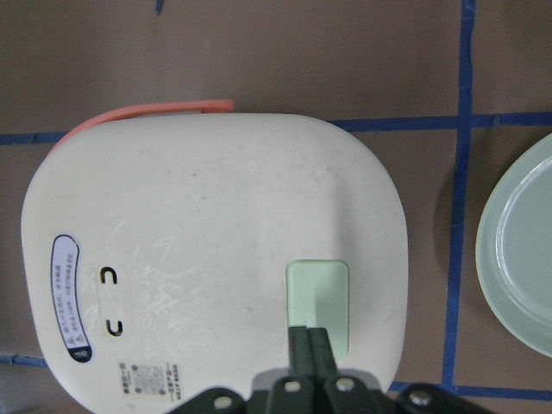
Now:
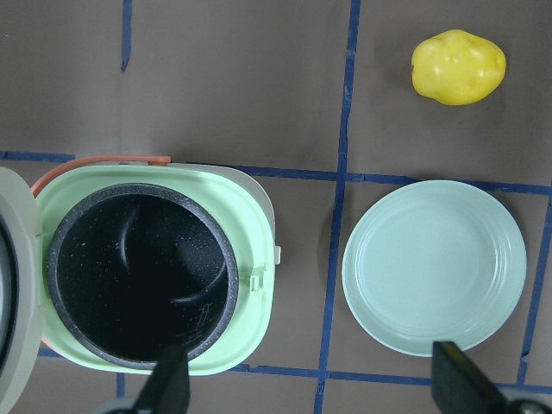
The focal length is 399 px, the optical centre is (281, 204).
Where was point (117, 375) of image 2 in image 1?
hidden
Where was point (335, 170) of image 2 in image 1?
[454, 113]
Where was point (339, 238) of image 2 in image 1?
[464, 208]
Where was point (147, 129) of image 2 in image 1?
[196, 86]
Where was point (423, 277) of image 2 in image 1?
out of view
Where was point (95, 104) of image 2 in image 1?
[129, 61]
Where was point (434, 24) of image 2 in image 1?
out of view
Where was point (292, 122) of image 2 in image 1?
[389, 50]
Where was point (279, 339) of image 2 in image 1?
hidden
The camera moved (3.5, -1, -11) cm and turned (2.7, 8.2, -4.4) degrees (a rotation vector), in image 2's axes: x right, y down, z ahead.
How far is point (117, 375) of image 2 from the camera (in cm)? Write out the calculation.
Same point in image 1: hidden, so can't triangulate
Depth ≈ 48.6 cm
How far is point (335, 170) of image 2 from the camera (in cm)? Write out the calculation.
Same point in image 1: (454, 113)
Lens distortion: small
With the camera's turn undone = (454, 113) rotated by (-2.7, -8.2, 4.4) degrees = (394, 147)
Shift in x = 394 − 335 = 59 px
Pixels from centre = 394 − 281 = 113 px
Depth = (focal length × move right − pixels from centre × move ahead) ÷ shift = (399 × 3.5 − 113 × (-11)) ÷ 59 = (1396.5 − (-1243)) ÷ 59 = 2639.5 ÷ 59 = 44.7 cm
